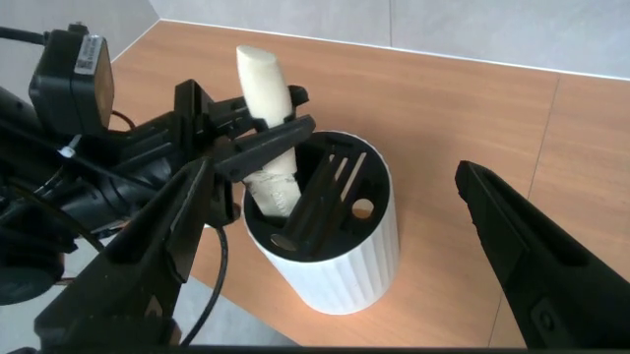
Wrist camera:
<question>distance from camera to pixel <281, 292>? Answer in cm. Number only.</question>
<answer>47.3</answer>
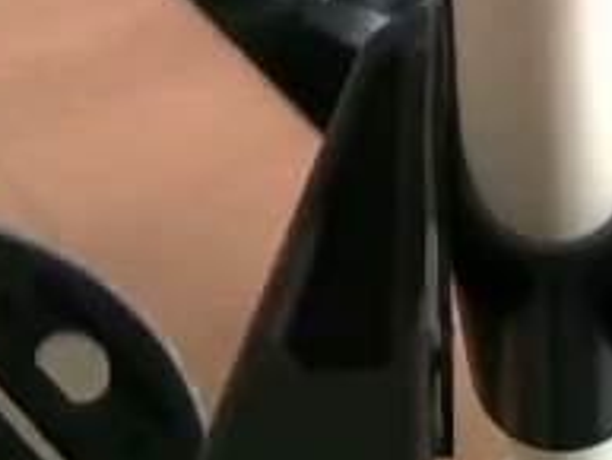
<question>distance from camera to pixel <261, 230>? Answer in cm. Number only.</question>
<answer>60.7</answer>
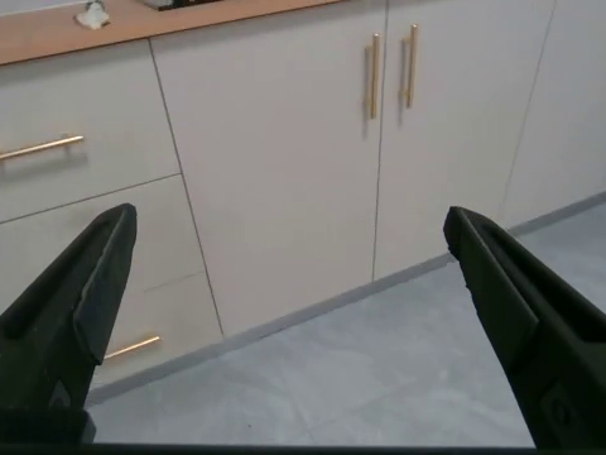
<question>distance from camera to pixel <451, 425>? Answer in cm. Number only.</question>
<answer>89.9</answer>
